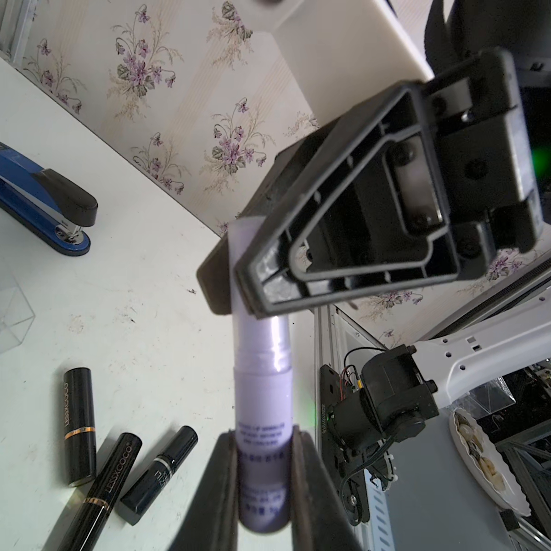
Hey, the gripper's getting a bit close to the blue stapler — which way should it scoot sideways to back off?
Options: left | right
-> right
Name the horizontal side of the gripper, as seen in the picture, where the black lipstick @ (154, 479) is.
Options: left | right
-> left
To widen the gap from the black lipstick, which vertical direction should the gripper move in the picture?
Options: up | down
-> up
